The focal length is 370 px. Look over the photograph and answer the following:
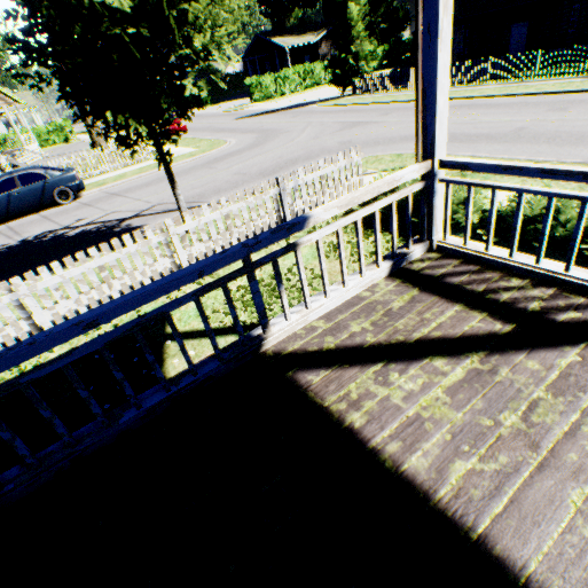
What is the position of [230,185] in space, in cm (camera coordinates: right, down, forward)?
(-224, -386, 1318)

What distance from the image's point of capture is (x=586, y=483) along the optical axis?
2.05 metres

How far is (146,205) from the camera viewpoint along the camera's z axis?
12943mm

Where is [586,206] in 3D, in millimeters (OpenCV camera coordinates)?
(2488, -737, 3169)

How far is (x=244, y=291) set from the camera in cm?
655

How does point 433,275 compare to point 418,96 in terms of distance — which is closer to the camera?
point 433,275

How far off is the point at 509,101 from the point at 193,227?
1623cm

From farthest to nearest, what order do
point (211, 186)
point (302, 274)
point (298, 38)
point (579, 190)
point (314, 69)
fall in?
point (298, 38) → point (314, 69) → point (211, 186) → point (579, 190) → point (302, 274)

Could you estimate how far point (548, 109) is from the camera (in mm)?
13742

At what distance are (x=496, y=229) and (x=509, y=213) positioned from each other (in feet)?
1.05

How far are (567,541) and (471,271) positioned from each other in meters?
2.75

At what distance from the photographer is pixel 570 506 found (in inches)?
77.6

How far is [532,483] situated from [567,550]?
1.16ft

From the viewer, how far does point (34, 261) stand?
10142 millimetres

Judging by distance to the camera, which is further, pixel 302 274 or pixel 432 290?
pixel 432 290

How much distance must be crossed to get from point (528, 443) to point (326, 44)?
5764cm

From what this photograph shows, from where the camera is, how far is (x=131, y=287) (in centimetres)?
741

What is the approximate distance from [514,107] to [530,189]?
14982 mm

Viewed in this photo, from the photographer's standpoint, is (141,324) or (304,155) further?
(304,155)

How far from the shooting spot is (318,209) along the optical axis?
11.3 feet

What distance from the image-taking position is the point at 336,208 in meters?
3.51

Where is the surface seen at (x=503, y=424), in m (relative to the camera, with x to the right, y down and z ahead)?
(1.41, 0.88, 2.45)

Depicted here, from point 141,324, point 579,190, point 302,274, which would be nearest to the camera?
point 141,324
